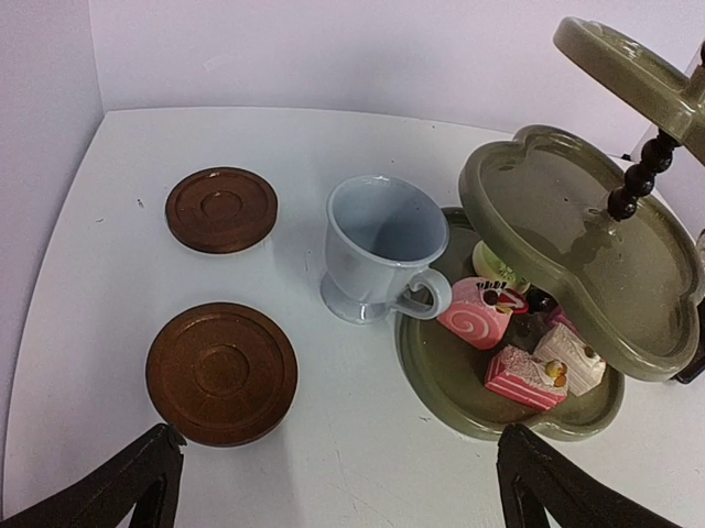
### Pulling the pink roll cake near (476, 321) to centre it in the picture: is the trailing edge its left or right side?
right

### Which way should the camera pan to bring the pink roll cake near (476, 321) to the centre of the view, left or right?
right

